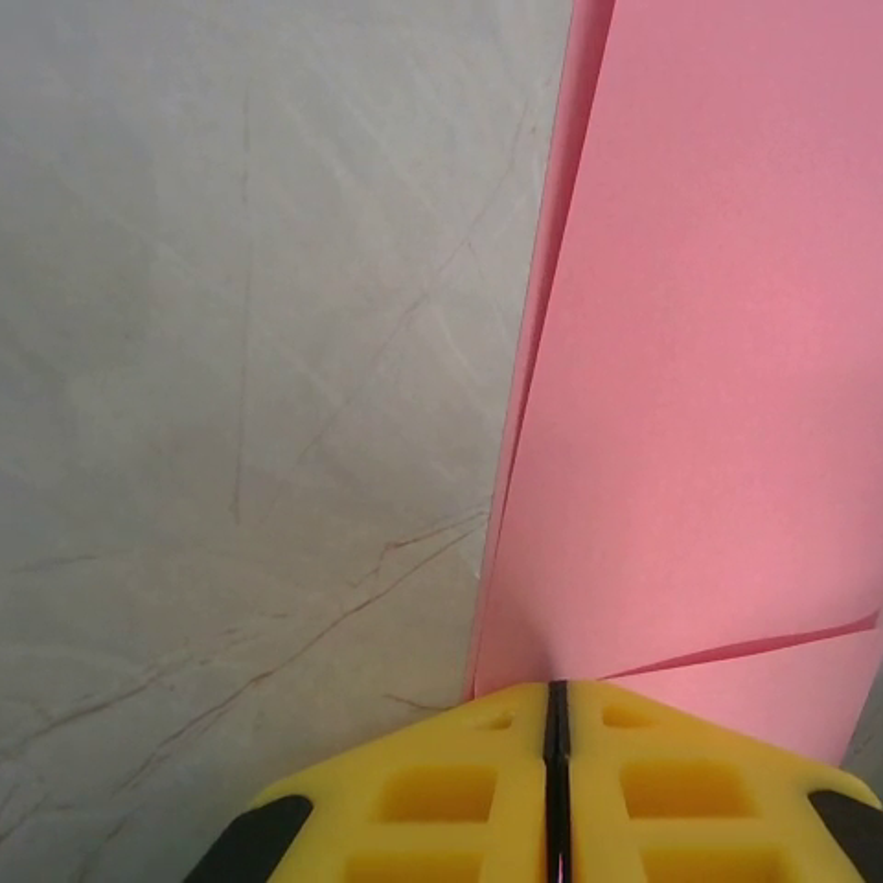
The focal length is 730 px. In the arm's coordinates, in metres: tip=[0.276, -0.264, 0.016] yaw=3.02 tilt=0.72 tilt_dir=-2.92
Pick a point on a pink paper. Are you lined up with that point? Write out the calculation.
Pink paper: pixel (793, 175)
Spot straight below the gripper: (547, 711)
Gap right in the image ≈ 0.042 m
Gap up in the image ≈ 0.069 m
Image right, in the arm's axes = (cos(yaw), sin(yaw)) = (cos(3.02), sin(3.02)) = (-0.993, 0.121)
Image up, in the arm's axes = (-sin(yaw), cos(yaw)) = (-0.121, -0.993)
Move = gap right · image right + gap up · image up = 0.042 · (-0.993, 0.121) + 0.069 · (-0.121, -0.993) = (-0.050, -0.063) m
Target = tip + move = (0.276, -0.264) + (-0.050, -0.063) = (0.226, -0.327) m
Distance to move = √((-0.050)² + (-0.063)²) = 0.080 m
Lined up (within 0.02 m)? 0.080 ≥ 0.02, so no
